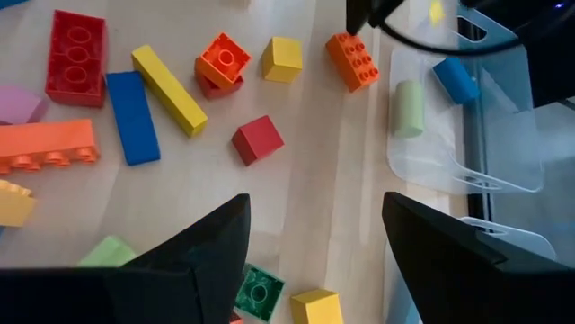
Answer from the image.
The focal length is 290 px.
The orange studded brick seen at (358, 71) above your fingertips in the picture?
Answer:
Yes.
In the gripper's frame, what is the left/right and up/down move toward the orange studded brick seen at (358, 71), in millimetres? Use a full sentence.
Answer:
Lining up the fingers on the orange studded brick seen at (358, 71) means moving them 65 mm right and 37 mm up.
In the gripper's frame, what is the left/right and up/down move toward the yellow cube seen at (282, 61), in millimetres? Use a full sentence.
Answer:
Lining up the fingers on the yellow cube seen at (282, 61) means moving them 17 mm left and 49 mm up.
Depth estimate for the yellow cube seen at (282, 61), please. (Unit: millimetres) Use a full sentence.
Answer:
From where the picture was taken, the yellow cube seen at (282, 61) is about 271 mm away.
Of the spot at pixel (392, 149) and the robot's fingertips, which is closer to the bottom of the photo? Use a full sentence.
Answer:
The robot's fingertips are closer to the bottom edge than the spot at pixel (392, 149).
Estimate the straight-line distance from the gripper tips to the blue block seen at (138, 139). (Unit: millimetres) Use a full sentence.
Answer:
Distance from the claw tips to the blue block seen at (138, 139) is estimated at 171 mm.
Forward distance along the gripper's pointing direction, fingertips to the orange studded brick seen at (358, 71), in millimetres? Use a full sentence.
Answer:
In the gripper's forward direction, the gap from the tips to the orange studded brick seen at (358, 71) measures 239 mm.
